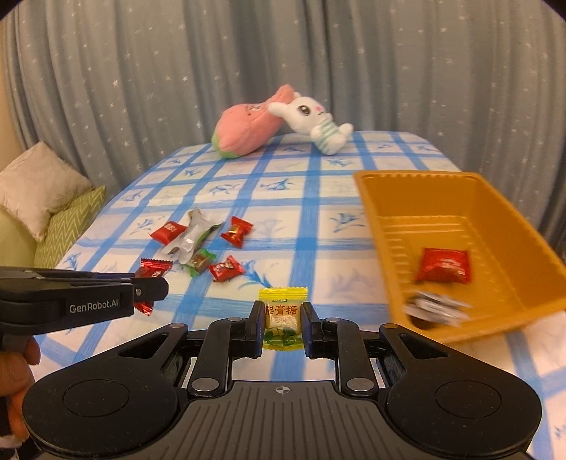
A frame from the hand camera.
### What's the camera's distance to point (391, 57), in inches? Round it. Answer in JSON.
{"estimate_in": 24}

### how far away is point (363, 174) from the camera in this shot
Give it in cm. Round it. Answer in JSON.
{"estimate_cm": 34}

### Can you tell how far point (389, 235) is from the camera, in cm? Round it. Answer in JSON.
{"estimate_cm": 33}

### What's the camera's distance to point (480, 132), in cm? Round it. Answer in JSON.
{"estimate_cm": 69}

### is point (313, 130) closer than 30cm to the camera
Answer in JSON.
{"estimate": false}

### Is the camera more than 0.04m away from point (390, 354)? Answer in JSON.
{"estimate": true}

